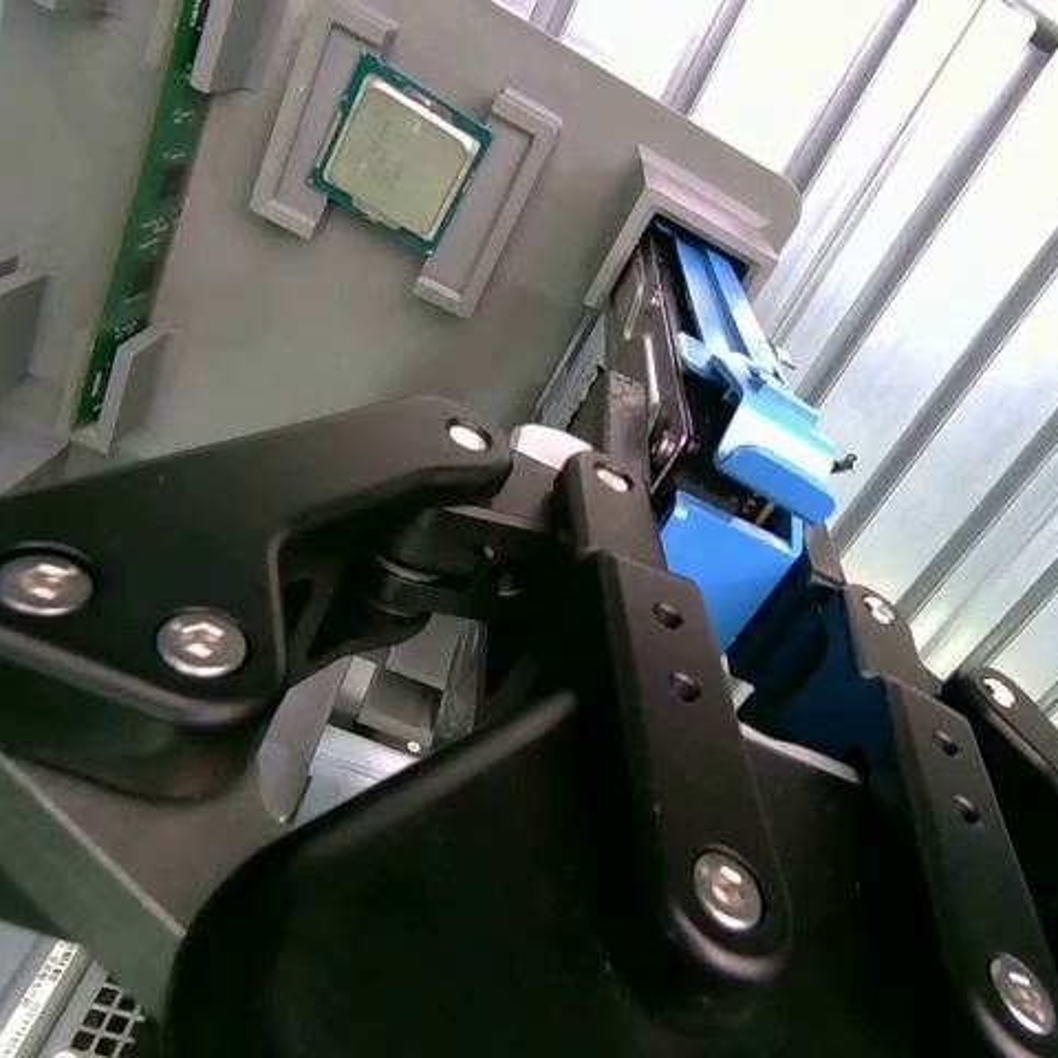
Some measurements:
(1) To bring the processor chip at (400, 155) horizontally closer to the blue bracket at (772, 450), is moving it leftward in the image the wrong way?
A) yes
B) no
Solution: A)
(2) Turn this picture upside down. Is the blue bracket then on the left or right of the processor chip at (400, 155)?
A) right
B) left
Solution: B)
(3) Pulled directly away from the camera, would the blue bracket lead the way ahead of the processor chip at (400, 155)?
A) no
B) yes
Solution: A)
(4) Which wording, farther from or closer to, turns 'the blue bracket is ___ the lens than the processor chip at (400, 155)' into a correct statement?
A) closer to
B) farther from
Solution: A)
